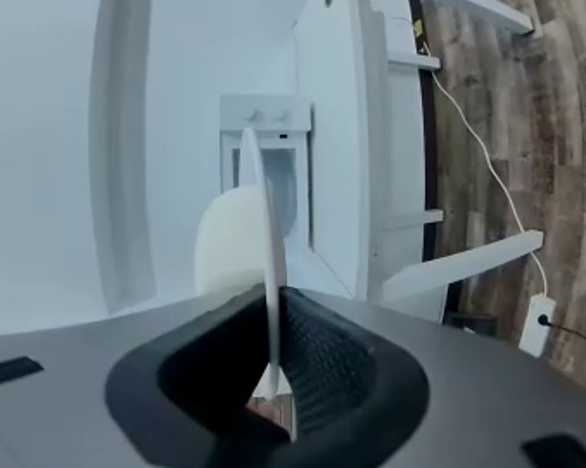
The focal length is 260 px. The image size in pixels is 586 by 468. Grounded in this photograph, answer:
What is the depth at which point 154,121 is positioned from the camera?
84.5 centimetres

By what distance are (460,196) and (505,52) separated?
62.5 cm

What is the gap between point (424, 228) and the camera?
1218 mm

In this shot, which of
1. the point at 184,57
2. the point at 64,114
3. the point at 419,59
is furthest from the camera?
the point at 419,59

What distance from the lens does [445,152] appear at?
1087mm

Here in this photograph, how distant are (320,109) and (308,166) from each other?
177mm

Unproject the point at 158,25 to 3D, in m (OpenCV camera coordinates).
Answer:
(-0.542, -0.784, 0.725)

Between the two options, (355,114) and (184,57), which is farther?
(184,57)

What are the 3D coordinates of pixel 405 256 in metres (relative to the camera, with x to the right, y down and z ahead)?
(0.529, 0.123, 1.228)

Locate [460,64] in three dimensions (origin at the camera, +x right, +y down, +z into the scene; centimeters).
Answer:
(75.5, -68.5, 86.3)

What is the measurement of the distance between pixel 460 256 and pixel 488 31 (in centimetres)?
88.2

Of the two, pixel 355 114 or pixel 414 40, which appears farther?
pixel 414 40

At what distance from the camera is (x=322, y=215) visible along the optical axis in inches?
26.50

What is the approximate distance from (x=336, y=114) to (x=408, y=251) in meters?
0.92

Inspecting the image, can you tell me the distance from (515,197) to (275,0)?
1.24 metres

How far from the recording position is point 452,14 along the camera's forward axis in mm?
797

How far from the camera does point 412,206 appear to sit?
3.868 ft

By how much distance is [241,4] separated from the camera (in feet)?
2.52

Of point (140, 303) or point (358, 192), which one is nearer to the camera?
point (358, 192)

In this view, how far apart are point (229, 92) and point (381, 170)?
71.3cm

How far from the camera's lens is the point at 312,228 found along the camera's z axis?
0.76m

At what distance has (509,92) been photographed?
0.71m

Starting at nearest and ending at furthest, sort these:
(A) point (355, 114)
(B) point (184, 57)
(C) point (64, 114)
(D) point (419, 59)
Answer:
(A) point (355, 114), (C) point (64, 114), (B) point (184, 57), (D) point (419, 59)
